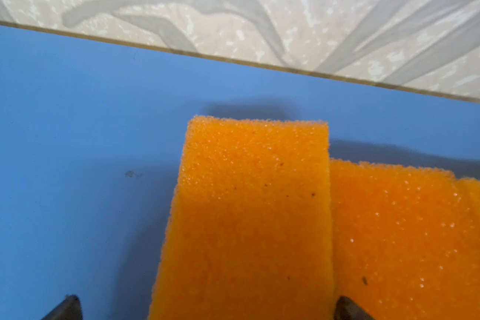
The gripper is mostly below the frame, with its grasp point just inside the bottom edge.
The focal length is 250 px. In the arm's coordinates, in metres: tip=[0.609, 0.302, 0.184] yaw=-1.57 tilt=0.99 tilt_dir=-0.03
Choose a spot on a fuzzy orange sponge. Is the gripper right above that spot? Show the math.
Fuzzy orange sponge: pixel (254, 217)
Spot straight below the gripper: (204, 309)
Error right in the picture ≈ 0.019 m
Error up in the picture ≈ 0.030 m
Picture right, in the arm's axes = (cos(yaw), sin(yaw)) = (cos(-1.57), sin(-1.57)) = (0.001, -1.000)
Picture up, in the arm's axes = (-sin(yaw), cos(yaw)) = (1.000, 0.001)
Move = error right × picture right + error up × picture up = 0.019 × (0.001, -1.000) + 0.030 × (1.000, 0.001) = (0.030, -0.019) m
New position = tip + move = (0.609, 0.302) + (0.030, -0.019) = (0.639, 0.283) m
Length of the move = √(0.030² + (-0.019)²) = 0.036 m
Lined up (within 0.02 m)? 0.036 ≥ 0.02, so no
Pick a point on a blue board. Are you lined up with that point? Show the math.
Blue board: pixel (21, 132)
Spot straight below the gripper: (204, 309)
Error right in the picture ≈ -0.110 m
Error up in the picture ≈ 0.086 m
Picture right, in the arm's axes = (cos(yaw), sin(yaw)) = (cos(-1.57), sin(-1.57)) = (0.001, -1.000)
Picture up, in the arm's axes = (-sin(yaw), cos(yaw)) = (1.000, 0.001)
Move = error right × picture right + error up × picture up = -0.110 × (0.001, -1.000) + 0.086 × (1.000, 0.001) = (0.086, 0.110) m
New position = tip + move = (0.609, 0.302) + (0.086, 0.110) = (0.695, 0.412) m
Length of the move = √(0.086² + 0.110²) = 0.140 m
Lined up (within 0.02 m)? 0.140 ≥ 0.02, so no
